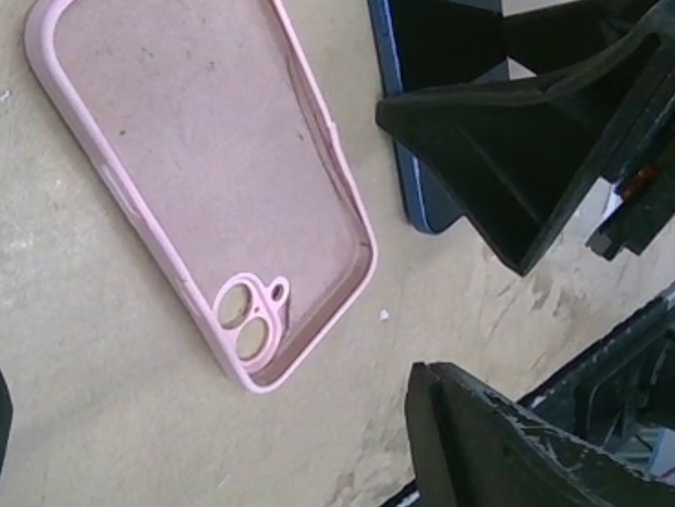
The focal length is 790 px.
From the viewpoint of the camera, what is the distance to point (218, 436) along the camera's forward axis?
10.84 inches

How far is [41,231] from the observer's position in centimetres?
20.4

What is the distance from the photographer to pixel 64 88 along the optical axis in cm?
18.9

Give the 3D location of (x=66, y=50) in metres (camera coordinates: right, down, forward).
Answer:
(-0.069, -0.052, 0.193)

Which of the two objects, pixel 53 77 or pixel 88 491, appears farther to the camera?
pixel 88 491

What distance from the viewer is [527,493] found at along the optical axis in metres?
0.094

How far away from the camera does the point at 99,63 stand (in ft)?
0.663

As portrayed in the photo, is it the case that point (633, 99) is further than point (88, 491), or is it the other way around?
point (88, 491)

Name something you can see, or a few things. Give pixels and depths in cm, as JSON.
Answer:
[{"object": "case", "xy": [205, 130], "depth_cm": 23.6}]

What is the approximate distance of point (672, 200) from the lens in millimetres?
240

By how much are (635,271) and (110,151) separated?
41.6cm

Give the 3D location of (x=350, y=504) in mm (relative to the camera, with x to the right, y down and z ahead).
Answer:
(5, 110, 349)

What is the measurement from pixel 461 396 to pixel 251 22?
0.514 feet

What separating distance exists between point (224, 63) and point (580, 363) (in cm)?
34.3

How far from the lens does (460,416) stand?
0.122 m

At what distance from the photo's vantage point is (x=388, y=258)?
326 mm

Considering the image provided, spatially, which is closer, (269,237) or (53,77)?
(53,77)

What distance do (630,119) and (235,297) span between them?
0.434 ft
